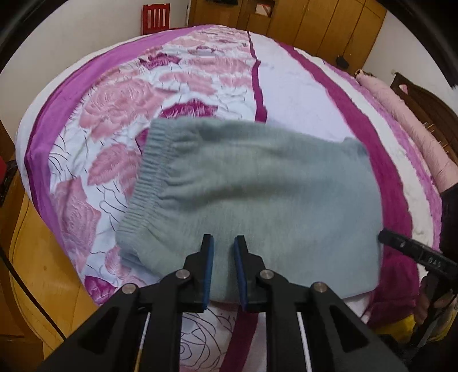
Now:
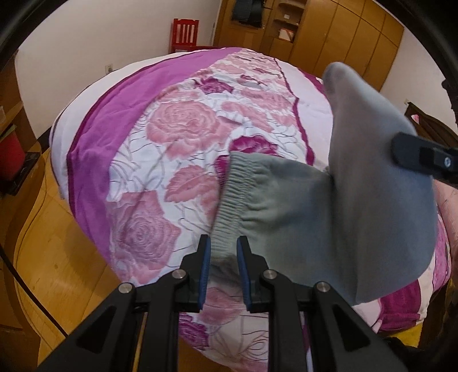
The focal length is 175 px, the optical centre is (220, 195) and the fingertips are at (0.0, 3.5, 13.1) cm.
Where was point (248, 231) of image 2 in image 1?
[166, 212]
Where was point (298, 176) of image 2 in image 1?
[239, 138]
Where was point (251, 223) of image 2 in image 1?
[171, 201]
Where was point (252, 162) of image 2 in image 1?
[173, 128]
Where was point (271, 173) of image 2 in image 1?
[201, 139]
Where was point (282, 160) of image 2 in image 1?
[217, 122]
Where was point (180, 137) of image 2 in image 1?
[106, 117]
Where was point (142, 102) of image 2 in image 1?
[80, 91]
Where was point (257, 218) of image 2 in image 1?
[178, 195]
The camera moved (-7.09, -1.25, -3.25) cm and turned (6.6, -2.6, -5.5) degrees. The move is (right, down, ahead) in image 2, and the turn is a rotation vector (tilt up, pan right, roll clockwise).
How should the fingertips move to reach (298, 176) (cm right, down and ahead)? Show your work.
Match in image 1: (239, 138)
Lens distortion: too large to triangulate
Estimated depth ≈ 20.2 cm
Right of the camera ≈ 9.7 cm
Down from the camera ≈ -2.3 cm
Offset = (right, down, depth) − fingertips = (9.7, -2.3, 20.2) − (0.0, 3.5, 13.1) = (9.7, -5.8, 7.1) cm
Between the fingers? no
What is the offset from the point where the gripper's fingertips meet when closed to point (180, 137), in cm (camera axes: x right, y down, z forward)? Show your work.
Match in image 1: (106, 117)
Lens distortion: too large to triangulate
Estimated depth ≈ 21.9 cm
Right of the camera ≈ -5.3 cm
Down from the camera ≈ -7.6 cm
Offset = (right, down, depth) − fingertips = (-5.3, -7.6, 21.9) − (0.0, 3.5, 13.1) = (-5.3, -11.1, 8.8) cm
Between the fingers? no
